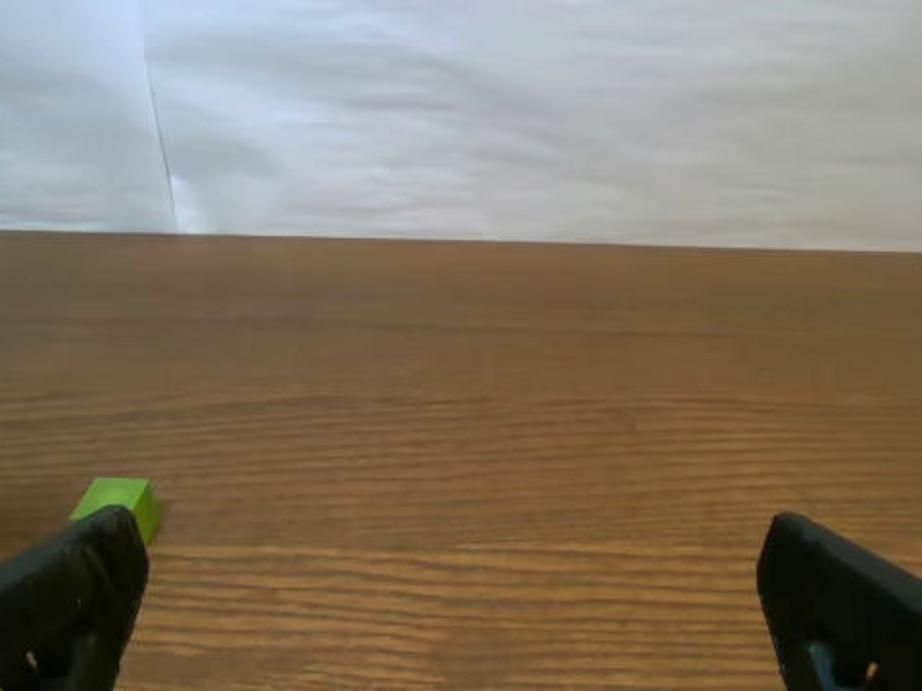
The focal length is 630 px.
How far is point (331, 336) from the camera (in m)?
0.478
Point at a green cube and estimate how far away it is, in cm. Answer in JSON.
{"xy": [112, 490], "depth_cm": 30.4}
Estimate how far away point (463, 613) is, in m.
0.282
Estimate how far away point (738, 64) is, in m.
0.560
